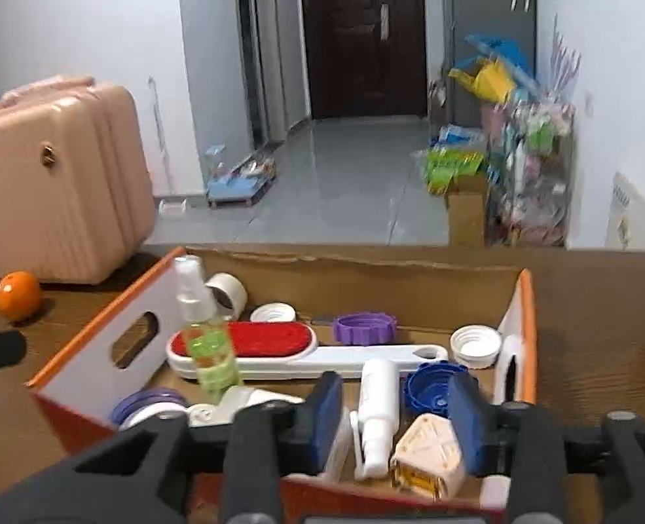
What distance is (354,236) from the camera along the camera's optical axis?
238.5cm

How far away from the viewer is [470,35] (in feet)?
8.421

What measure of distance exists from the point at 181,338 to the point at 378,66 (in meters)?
4.505

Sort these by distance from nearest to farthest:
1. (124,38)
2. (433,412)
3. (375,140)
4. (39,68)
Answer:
(433,412), (124,38), (39,68), (375,140)

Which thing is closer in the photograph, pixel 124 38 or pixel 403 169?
pixel 124 38

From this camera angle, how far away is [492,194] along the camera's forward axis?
2.157 m

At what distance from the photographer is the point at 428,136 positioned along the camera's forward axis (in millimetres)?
3921

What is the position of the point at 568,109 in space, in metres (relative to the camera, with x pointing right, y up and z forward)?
(0.968, 0.625, 1.713)

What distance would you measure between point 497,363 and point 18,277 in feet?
1.778

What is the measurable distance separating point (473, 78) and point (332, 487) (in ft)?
8.668

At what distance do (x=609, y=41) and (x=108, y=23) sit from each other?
2672 mm

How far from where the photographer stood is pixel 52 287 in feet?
1.946

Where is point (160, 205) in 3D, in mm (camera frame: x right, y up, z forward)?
(-1055, 361, 3032)

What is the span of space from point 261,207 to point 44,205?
93.59 inches

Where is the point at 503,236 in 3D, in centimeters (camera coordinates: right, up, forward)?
(80.8, 11.7, 207.9)

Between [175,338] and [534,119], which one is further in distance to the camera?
[534,119]

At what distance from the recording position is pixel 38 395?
0.293 meters

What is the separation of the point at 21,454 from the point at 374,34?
4.634 m

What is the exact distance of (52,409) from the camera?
292 mm

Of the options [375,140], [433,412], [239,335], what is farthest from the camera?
[375,140]

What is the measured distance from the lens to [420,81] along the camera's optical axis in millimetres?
4399

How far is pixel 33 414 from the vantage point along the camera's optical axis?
377 mm
